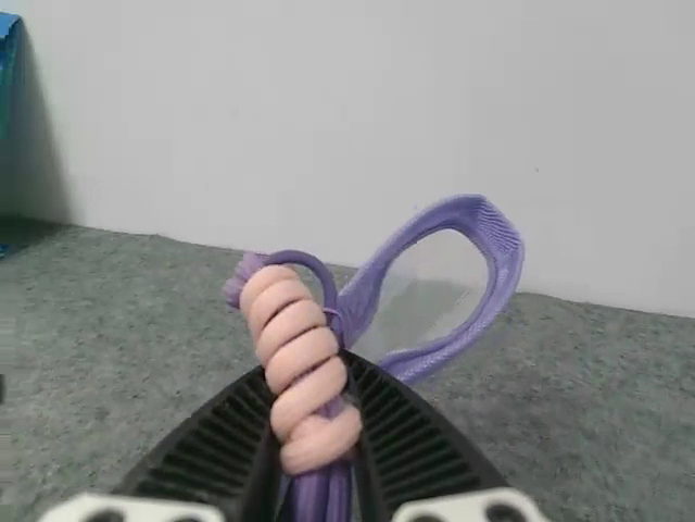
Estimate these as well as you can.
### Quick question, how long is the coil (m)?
0.045 meters

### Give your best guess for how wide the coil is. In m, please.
0.016 meters

